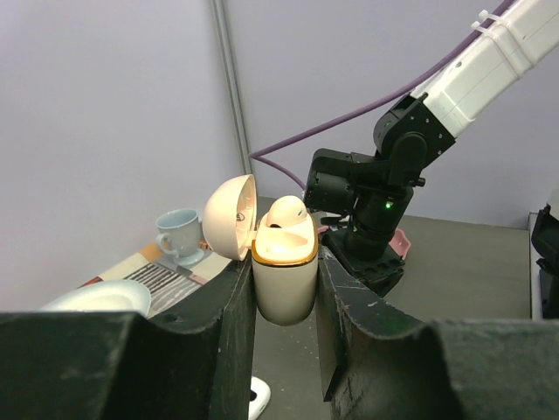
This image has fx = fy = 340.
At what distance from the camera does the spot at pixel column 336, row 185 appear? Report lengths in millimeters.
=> 382 mm
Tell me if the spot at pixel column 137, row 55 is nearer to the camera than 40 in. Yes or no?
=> yes
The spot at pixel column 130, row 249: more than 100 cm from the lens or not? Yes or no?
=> no
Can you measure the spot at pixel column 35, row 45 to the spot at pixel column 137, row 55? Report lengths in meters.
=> 0.193 m
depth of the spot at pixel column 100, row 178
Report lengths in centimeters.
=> 68.2 cm
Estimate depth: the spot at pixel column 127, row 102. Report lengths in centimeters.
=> 70.9 cm
